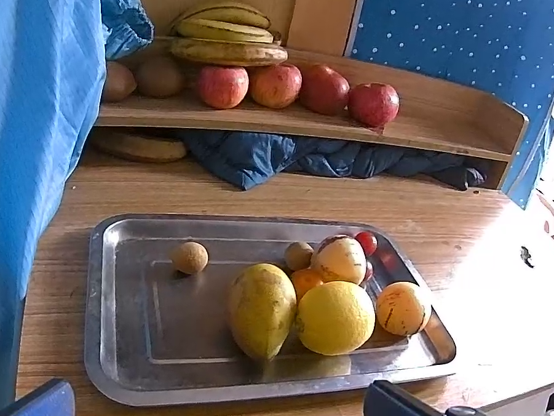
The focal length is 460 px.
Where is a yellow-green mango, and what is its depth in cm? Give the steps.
Position in the image: (260, 311)
Edge pixels: (261, 263), (261, 362)
Size in pixels = 362 − 263 = 99 px
True size ≈ 7.0 cm
Distance from the camera = focal length × true size ÷ size in pixels = 460 × 7.0 ÷ 99 = 32.5 cm
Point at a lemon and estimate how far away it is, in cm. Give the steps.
Position in the image: (335, 316)
Edge pixels: (336, 281), (336, 356)
Size in pixels = 356 − 281 = 75 px
True size ≈ 5.4 cm
Distance from the camera = focal length × true size ÷ size in pixels = 460 × 5.4 ÷ 75 = 33.1 cm
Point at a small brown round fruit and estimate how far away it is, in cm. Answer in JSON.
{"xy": [189, 257], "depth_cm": 37.6}
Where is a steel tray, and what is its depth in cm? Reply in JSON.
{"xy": [122, 338], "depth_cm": 32.3}
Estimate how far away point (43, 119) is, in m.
0.333
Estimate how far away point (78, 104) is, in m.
0.420
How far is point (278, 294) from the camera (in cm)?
31.3
